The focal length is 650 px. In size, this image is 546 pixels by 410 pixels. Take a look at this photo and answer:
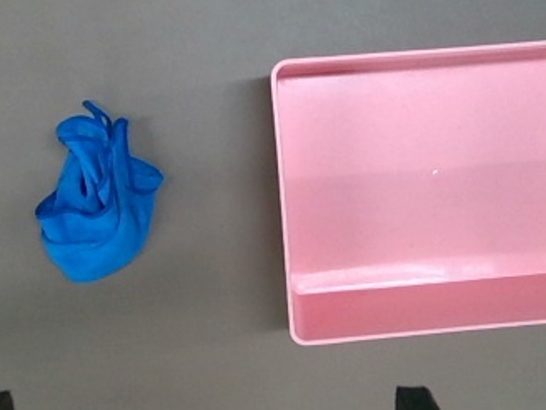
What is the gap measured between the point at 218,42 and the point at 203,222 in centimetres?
17.4

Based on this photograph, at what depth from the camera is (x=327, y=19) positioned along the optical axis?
60.0cm

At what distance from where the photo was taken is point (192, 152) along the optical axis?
0.620 m

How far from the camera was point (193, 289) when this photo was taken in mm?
647

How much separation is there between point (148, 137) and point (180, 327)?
0.194 meters

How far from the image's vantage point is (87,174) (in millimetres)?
575

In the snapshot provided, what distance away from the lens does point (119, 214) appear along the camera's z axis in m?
0.587

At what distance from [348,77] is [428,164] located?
115 mm

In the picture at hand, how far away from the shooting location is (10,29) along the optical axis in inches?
23.09

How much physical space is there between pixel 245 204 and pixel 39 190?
202mm

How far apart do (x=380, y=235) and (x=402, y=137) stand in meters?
0.099

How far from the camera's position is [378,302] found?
62.6 centimetres

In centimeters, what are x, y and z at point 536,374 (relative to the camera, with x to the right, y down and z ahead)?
(27.2, 17.4, 68.4)

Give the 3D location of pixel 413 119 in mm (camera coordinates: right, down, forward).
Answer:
(135, -83, 622)

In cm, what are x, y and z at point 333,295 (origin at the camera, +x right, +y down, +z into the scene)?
(5.9, 8.8, 64.3)

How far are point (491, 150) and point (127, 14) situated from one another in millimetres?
374

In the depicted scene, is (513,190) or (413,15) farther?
(513,190)

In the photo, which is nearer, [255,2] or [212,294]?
[255,2]

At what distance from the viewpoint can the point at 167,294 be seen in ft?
2.123

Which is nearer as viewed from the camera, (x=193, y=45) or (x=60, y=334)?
(x=193, y=45)

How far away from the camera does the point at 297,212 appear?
0.635 meters
